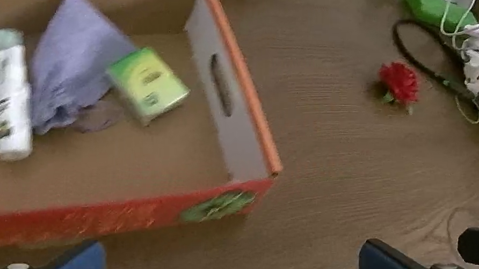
**Question:** If a line-scan sensor read this frame column by column starting from the right edge, which would it capture first, the green packet at column 148, row 85 or the red flower at column 398, row 82?
**Answer:** The red flower.

**Question:** Which way, right or left, would the green packet at column 148, row 85 travel in the picture if someone kicked it straight at the red flower at column 398, row 82?
**Answer:** Right.

**Question:** If the wrist turned the camera toward the white bottle at column 12, row 101, would it be turning left or right?
**Answer:** Left.

**Question:** If the centre marker had to be moved to sit on the white bottle at column 12, row 101, should the marker go left or right?
**Answer:** Left.

